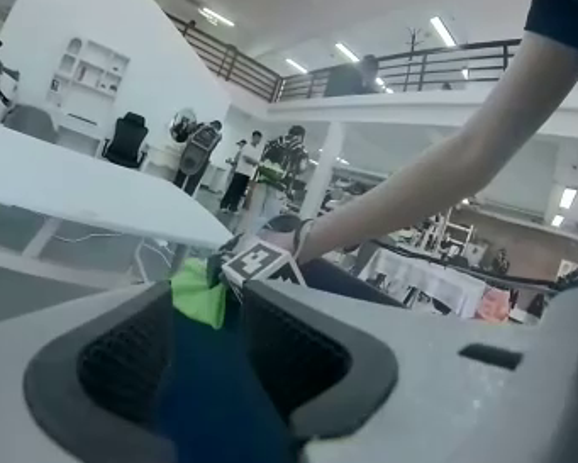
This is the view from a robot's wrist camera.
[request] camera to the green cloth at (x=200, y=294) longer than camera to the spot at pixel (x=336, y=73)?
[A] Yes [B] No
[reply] [B]
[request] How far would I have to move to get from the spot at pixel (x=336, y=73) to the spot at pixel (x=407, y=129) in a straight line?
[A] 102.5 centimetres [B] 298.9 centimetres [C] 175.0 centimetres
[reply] [C]
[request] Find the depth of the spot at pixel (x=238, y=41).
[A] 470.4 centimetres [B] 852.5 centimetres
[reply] [A]
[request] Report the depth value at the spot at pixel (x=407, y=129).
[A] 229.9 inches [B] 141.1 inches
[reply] [B]
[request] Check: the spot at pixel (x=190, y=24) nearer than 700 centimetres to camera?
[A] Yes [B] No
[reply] [A]
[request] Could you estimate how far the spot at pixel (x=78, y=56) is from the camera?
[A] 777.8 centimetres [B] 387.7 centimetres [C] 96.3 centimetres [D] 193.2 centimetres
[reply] [D]
